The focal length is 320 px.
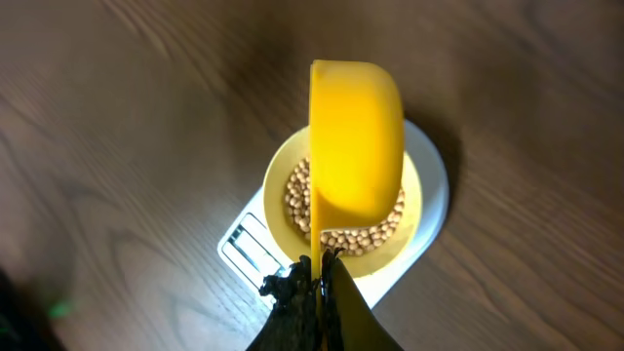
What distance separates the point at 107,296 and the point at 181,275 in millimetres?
109

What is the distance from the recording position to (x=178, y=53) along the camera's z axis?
380 mm

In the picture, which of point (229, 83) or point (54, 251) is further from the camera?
point (54, 251)

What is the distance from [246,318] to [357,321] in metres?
0.309

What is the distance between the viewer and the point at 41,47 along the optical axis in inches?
17.30

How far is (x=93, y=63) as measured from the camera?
1.356 ft

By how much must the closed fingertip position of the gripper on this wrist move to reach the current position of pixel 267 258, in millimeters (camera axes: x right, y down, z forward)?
(-41, 49, 219)

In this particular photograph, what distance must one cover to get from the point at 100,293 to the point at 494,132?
18.62 inches

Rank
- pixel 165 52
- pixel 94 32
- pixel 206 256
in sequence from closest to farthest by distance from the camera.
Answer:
pixel 206 256
pixel 165 52
pixel 94 32

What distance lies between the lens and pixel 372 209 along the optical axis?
3.94 inches

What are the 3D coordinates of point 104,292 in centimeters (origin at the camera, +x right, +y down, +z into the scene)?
(-24.9, 14.6, 38.3)

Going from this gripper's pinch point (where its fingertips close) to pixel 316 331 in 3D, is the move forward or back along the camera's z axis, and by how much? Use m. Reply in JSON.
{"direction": "back", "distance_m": 0.032}

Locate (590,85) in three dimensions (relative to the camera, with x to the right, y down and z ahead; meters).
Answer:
(0.242, -0.076, 0.269)

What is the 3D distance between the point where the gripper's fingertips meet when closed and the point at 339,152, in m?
0.042

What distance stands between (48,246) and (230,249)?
0.275 m

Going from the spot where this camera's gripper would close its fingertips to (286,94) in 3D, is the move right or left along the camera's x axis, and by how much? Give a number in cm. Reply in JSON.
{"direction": "left", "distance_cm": 2.4}

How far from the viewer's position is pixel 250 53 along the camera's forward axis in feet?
1.165

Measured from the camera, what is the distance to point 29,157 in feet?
1.411

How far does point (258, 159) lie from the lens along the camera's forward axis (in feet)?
1.125

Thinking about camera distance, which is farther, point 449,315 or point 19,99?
point 19,99

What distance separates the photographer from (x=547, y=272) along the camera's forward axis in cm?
26.8

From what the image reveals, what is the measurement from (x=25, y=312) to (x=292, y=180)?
1.390 feet

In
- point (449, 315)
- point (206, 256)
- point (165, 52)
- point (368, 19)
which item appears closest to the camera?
point (449, 315)

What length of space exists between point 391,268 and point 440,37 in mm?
223

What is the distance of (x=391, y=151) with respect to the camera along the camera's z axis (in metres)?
0.097

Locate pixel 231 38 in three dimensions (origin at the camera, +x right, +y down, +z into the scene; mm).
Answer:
(-89, -156, 362)

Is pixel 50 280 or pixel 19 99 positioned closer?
pixel 50 280
